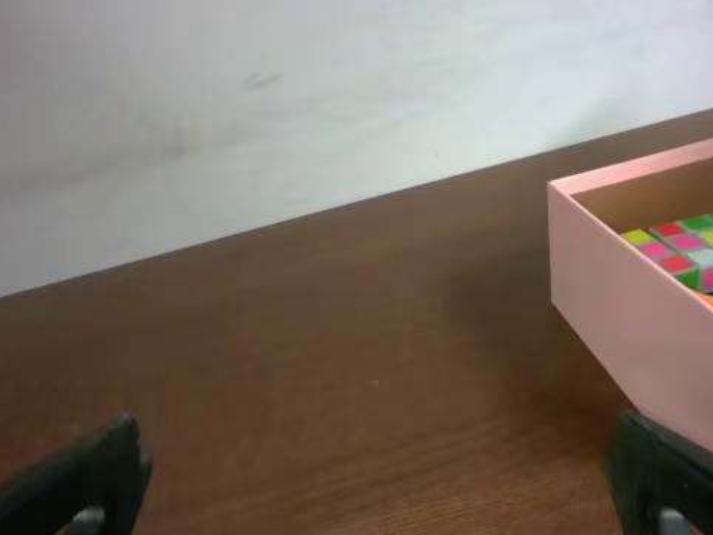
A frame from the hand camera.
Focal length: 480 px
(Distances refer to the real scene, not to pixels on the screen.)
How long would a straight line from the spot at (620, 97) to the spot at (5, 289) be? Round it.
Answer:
~83 centimeters
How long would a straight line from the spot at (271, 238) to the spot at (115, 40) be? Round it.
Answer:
~26 centimeters
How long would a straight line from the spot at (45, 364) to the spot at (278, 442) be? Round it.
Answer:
~29 centimeters
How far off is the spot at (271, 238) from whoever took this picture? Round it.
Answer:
~60 centimeters
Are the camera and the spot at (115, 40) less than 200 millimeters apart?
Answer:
No
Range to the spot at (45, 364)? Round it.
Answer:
~48 centimeters
